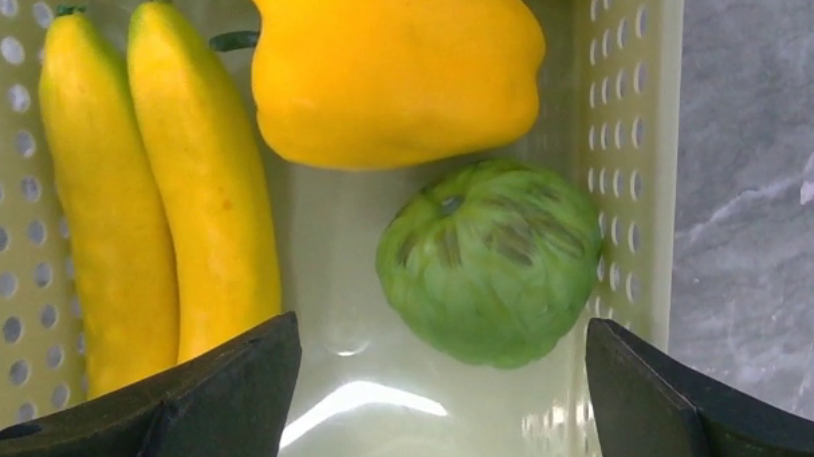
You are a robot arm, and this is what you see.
remaining end effector advance to the basket at (x=630, y=141)?
a) 53 millimeters
b) 89 millimeters
c) 32 millimeters
a
Tell me the sideways offset of the basket at (x=630, y=141) relative to the end effector.
a) left: 54 millimeters
b) right: 54 millimeters
b
